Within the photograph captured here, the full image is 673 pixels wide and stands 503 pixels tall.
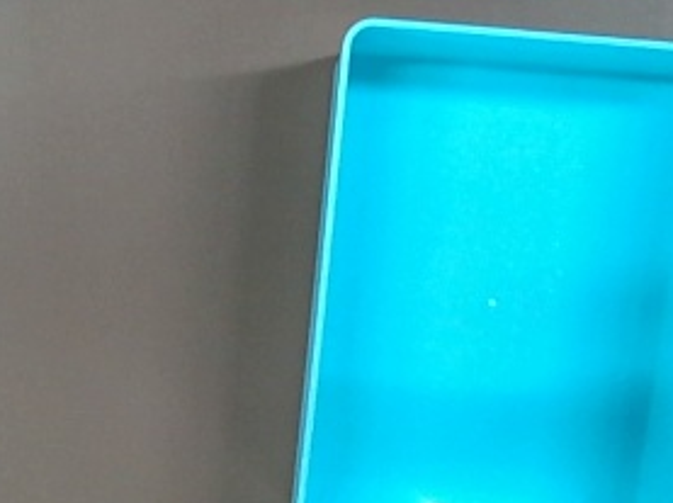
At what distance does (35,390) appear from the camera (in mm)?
582

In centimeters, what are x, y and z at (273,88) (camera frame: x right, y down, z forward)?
(-3.9, -9.9, 57.4)

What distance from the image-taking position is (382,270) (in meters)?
0.598

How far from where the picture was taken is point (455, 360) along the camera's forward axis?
61.3 cm

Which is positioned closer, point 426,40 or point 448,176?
point 426,40

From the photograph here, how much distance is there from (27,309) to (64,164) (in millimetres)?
96

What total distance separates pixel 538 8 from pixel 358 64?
0.113 m

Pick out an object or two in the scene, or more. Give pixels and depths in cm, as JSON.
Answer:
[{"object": "turquoise rectangular bin", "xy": [377, 377], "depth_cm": 60.8}]

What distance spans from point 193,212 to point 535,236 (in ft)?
0.696

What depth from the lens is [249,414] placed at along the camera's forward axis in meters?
0.603

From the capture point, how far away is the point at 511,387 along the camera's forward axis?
2.034 ft

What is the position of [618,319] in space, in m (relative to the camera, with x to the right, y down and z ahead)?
(0.173, 0.042, 0.621)

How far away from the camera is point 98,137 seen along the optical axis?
0.564 m

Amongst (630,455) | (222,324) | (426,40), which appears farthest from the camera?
(630,455)

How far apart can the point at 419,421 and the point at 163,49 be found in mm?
284

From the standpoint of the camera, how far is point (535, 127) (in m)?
0.596

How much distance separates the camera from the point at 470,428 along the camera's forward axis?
62.1cm

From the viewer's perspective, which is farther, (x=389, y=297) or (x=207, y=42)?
(x=389, y=297)
